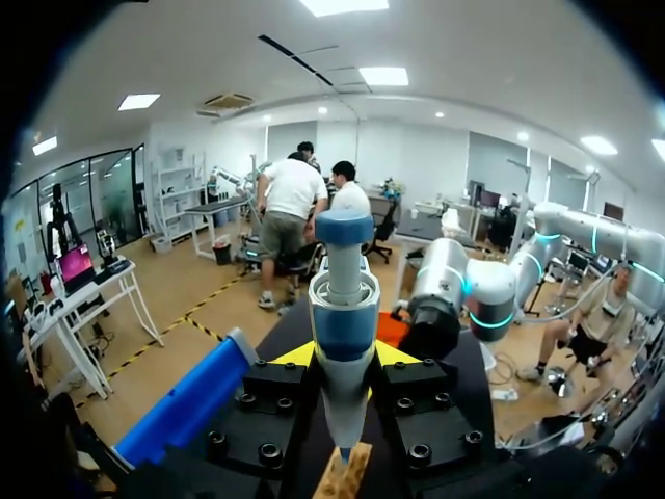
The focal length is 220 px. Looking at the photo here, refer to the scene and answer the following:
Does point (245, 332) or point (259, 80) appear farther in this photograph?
point (259, 80)

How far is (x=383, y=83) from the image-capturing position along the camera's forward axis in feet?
7.592

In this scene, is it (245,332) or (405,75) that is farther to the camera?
(405,75)

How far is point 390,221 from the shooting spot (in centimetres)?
285.4

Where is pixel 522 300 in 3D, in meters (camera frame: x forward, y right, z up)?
(0.381, 0.416, -0.096)

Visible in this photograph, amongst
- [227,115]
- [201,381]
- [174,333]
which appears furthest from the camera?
[227,115]

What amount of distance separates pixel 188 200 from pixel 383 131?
4616mm

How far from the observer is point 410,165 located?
15.019 ft

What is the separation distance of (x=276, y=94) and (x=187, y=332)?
374.6cm

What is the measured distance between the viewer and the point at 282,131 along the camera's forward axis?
206.15 inches

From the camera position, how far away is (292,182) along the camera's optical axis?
1.787m

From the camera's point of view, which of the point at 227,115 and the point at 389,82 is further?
the point at 227,115

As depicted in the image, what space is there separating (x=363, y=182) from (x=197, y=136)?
4075 mm

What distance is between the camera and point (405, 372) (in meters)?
0.076

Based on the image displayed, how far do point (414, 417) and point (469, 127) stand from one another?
17.469 feet

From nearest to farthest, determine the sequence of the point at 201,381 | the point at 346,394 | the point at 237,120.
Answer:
the point at 346,394, the point at 201,381, the point at 237,120

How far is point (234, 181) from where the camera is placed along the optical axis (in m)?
2.400

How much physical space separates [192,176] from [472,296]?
5.113 metres

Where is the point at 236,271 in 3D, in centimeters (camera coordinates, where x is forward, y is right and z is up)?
(260.4, -136.5, -15.5)

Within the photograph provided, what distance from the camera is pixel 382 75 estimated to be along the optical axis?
2.046m

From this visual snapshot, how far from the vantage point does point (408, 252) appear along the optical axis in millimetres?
2824

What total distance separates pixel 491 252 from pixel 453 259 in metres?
4.247

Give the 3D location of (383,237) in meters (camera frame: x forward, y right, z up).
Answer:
(2.900, 0.549, 0.296)
